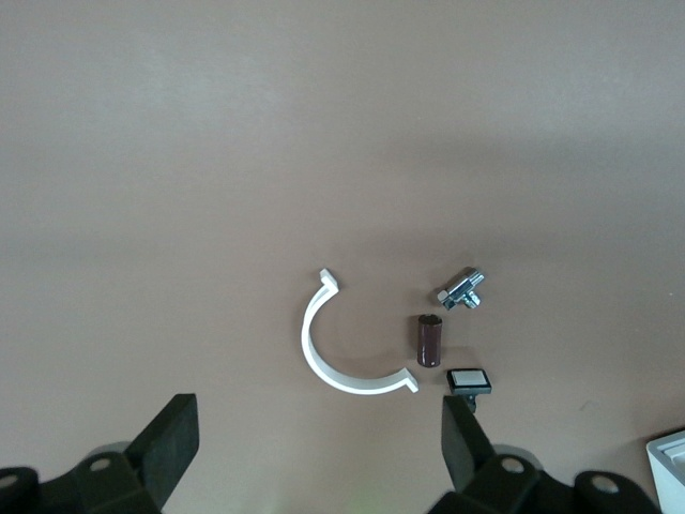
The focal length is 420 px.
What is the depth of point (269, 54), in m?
0.427
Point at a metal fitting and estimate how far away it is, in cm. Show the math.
Pixel: (460, 293)
Opposite edges: (447, 309), (483, 275)
Span in the image = √((483 − 447)² + (309 − 275)²) = 50 px
Physical span ≈ 5.8 cm
Depth = focal length × physical span / span in the image = 420 × 5.8 / 50 = 48.7 cm
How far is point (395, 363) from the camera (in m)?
0.547
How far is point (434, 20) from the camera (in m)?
0.418
